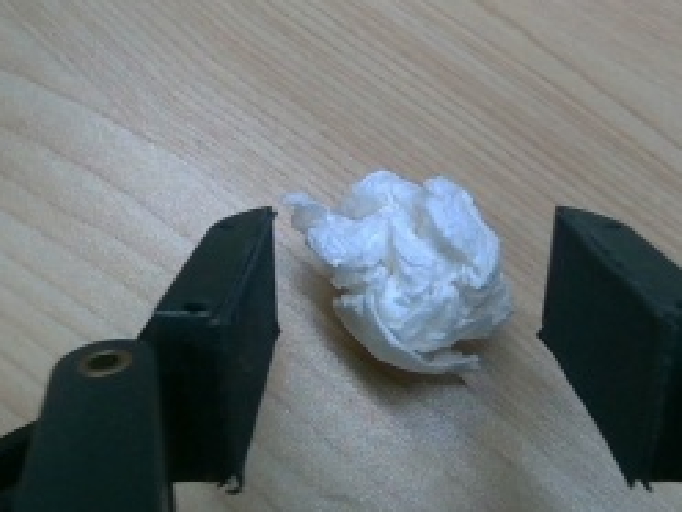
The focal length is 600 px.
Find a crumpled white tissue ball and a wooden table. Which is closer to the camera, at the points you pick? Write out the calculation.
Crumpled white tissue ball: pixel (413, 271), depth ≈ 9.7 cm
Wooden table: pixel (672, 50), depth ≈ 15.8 cm
Comparison: 9.7 < 15.8
Answer: crumpled white tissue ball
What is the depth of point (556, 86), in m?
0.151
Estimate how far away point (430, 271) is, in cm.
9.8
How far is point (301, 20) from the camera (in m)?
0.158
